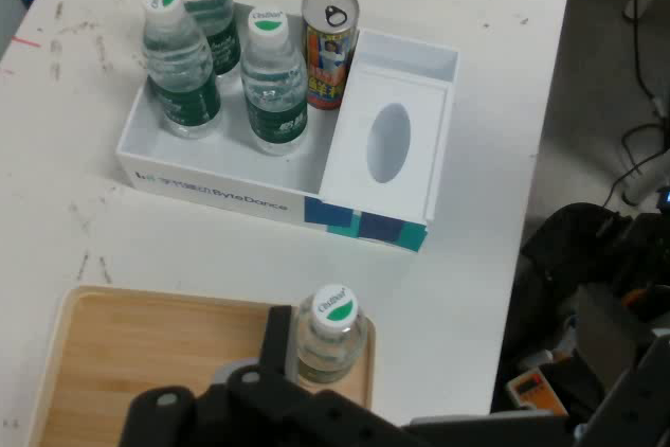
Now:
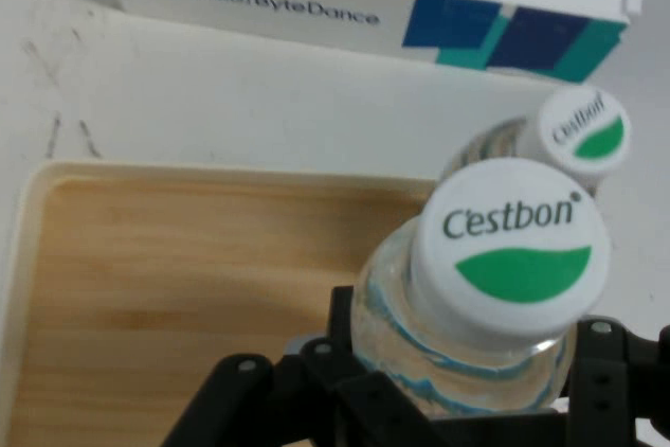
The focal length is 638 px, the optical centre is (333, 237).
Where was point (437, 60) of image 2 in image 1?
[327, 231]
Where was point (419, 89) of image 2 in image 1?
[315, 247]
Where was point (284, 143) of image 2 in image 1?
[226, 277]
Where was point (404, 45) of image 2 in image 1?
[305, 221]
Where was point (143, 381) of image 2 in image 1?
[121, 424]
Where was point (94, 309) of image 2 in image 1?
[96, 377]
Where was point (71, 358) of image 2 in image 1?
[79, 406]
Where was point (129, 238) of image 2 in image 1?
[122, 333]
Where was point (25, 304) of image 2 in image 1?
[55, 371]
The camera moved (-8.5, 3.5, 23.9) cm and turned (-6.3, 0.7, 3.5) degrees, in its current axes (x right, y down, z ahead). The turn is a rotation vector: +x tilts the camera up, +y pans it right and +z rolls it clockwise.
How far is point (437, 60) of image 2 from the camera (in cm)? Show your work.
Same point in image 1: (327, 231)
Lens distortion: small
With the camera's turn undone = (327, 231) rotated by (6.3, -0.7, -3.5) degrees = (317, 161)
Disparity in x = 317 - 437 = -120 px
Pixels from centre = 317 - 333 = -16 px
Depth = (focal length × move right - pixels from centre × move ahead) / disparity = (638 × (-8.5) - (-16) × 23.9) / (-120) = (-5423 - (-382.4)) / (-120) = -5040.6 / (-120) = 42.0 cm
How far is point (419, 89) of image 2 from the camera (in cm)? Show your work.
Same point in image 1: (315, 247)
Lens distortion: small
With the camera's turn undone = (315, 247) rotated by (6.3, -0.7, -3.5) degrees = (306, 178)
Disparity in x = 306 - 419 = -113 px
Pixels from centre = 306 - 333 = -27 px
Depth = (focal length × move right - pixels from centre × move ahead) / disparity = (638 × (-8.5) - (-27) × 23.9) / (-113) = (-5423 - (-645.3)) / (-113) = -4777.7 / (-113) = 42.3 cm
